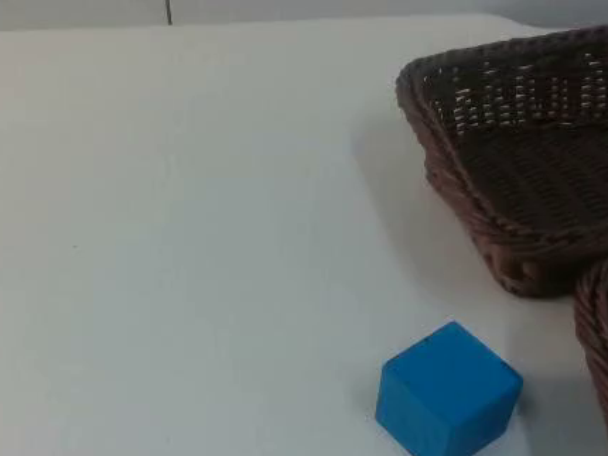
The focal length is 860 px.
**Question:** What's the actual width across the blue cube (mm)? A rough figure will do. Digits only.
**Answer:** 67

